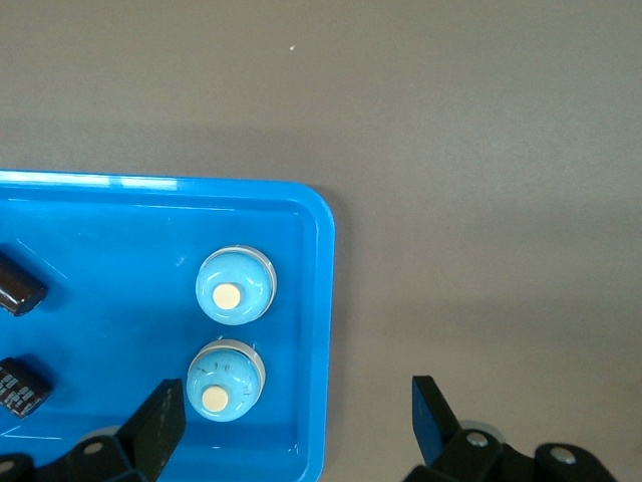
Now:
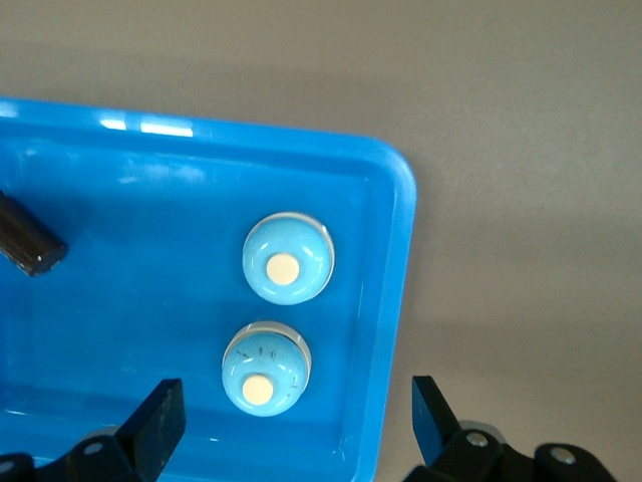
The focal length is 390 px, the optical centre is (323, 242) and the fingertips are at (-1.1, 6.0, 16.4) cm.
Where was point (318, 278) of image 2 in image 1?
[261, 300]
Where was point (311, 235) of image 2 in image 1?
[251, 265]
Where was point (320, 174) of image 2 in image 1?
[258, 212]
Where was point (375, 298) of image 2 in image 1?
[310, 313]
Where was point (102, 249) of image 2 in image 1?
[78, 288]
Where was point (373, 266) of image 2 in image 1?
[308, 285]
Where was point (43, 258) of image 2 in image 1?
[26, 300]
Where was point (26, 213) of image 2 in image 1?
[10, 262]
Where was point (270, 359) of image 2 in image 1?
[224, 372]
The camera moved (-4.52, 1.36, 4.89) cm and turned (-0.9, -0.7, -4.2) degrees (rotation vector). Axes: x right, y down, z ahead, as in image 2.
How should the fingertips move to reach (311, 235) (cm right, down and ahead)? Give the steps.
In image 1: (251, 265)
Lens distortion: small
With the camera's turn undone = (251, 265) rotated by (0.9, 0.7, 4.2) degrees = (255, 254)
Disparity in x = 255 - 311 = -56 px
Pixels from centre = 255 - 323 = -68 px
Depth = (focal length * move right - pixels from centre * move ahead) / disparity = (390 * (-4.52) - (-68) * 4.89) / (-56) = (-1762.8 - (-332.52)) / (-56) = -1430.28 / (-56) = 25.5 cm
Right of the camera = (x - centre x) * depth / focal length = (311 - 323) * 25.5 / 390 = -0.8 cm
Down from the camera = (y - centre y) * depth / focal length = (235 - 242) * 25.5 / 390 = -0.5 cm
Offset = (right, down, depth) - fingertips = (-0.8, -0.5, 25.5) - (-1.1, 6.0, 16.4) = (0.3, -6.5, 9.1) cm
Is that point where the fingertips would close? no
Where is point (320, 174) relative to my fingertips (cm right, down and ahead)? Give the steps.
In image 1: (258, 212)
Lens distortion: small
With the camera's turn undone = (258, 212) rotated by (0.9, 0.7, 4.2) degrees = (265, 201)
Disparity in x = 265 - 320 = -55 px
Pixels from centre = 265 - 323 = -58 px
Depth = (focal length * move right - pixels from centre * move ahead) / disparity = (390 * (-4.52) - (-58) * 4.89) / (-55) = (-1762.8 - (-283.62)) / (-55) = -1479.18 / (-55) = 26.9 cm
Right of the camera = (x - centre x) * depth / focal length = (320 - 323) * 26.9 / 390 = -0.2 cm
Down from the camera = (y - centre y) * depth / focal length = (174 - 242) * 26.9 / 390 = -4.7 cm
Offset = (right, down, depth) - fingertips = (-0.2, -4.7, 26.9) - (-1.1, 6.0, 16.4) = (0.9, -10.7, 10.5) cm
Is that point where the fingertips would close? no
